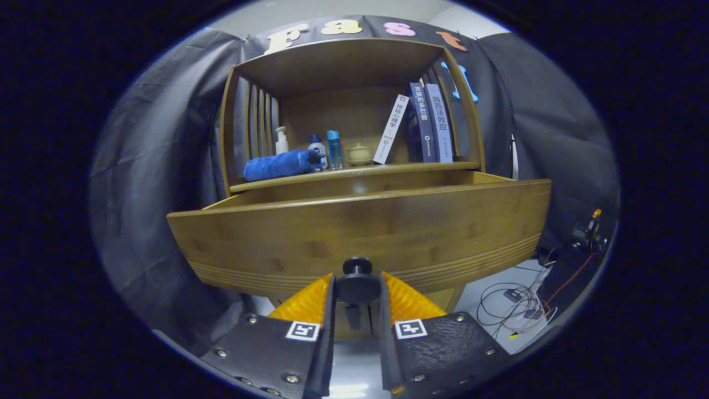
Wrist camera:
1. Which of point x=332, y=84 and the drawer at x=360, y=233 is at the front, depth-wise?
the drawer at x=360, y=233
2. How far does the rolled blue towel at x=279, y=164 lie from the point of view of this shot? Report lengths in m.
around 0.361 m
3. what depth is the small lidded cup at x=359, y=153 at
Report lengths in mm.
around 564 mm
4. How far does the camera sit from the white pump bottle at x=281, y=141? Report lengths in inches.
around 20.7 in
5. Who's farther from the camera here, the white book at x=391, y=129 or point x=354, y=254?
the white book at x=391, y=129
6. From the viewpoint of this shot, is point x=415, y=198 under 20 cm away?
yes
